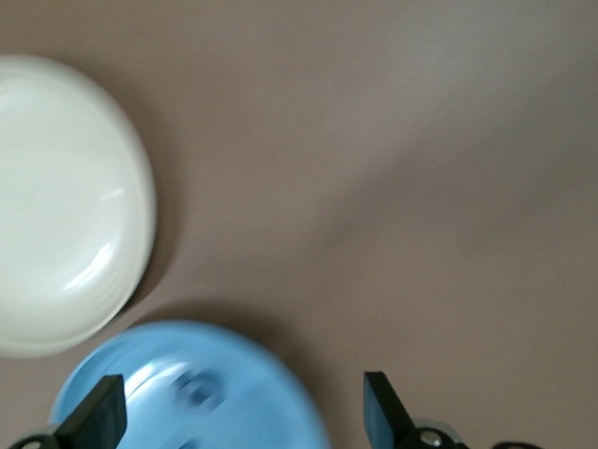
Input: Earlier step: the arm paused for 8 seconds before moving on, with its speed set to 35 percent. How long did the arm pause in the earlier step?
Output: 8 seconds
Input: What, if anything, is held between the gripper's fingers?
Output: Nothing is gripped
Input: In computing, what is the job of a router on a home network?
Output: It directs data between the home's devices and the internet.
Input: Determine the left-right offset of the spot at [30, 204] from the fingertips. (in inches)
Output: Left by 6.9 inches
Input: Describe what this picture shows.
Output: A white dish and a blue dish sit on a plain brownish surface, with two dark gripper fingers visible at the bottom edge.
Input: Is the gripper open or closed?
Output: The gripper is open.
